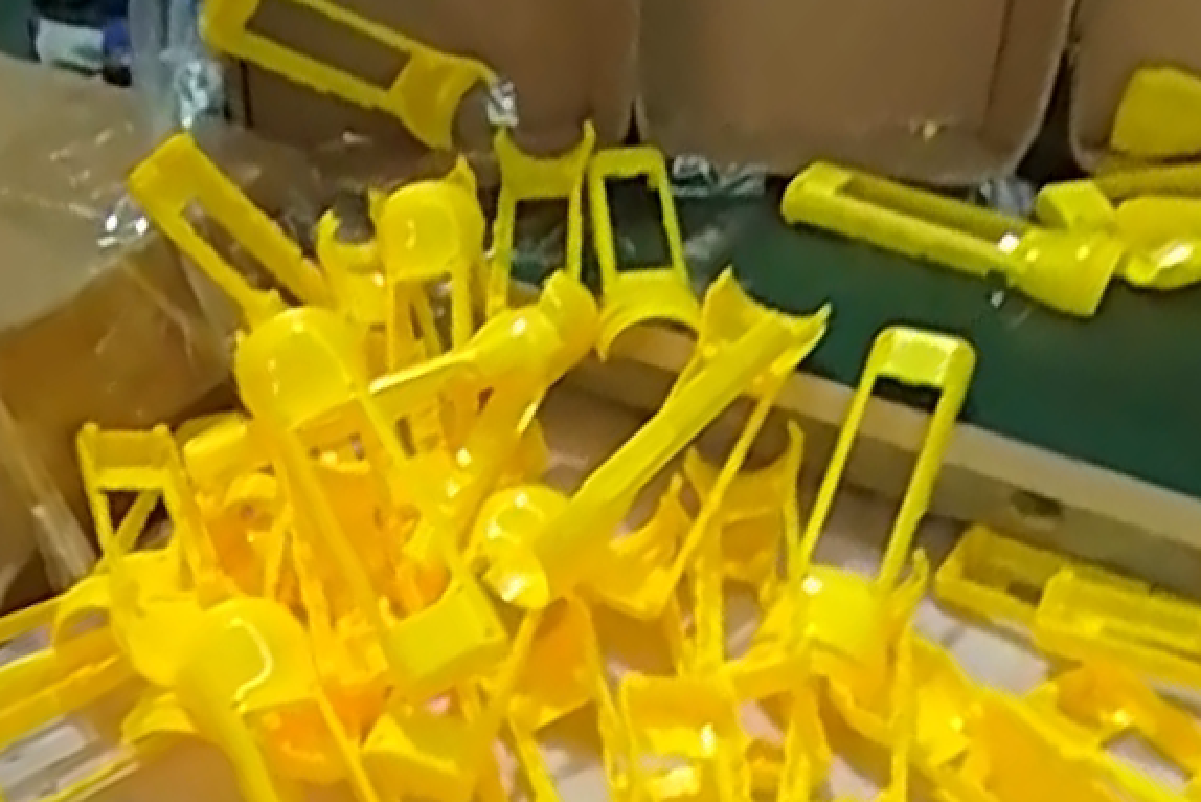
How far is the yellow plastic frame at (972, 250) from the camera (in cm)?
70.1
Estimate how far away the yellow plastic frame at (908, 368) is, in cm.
57.3
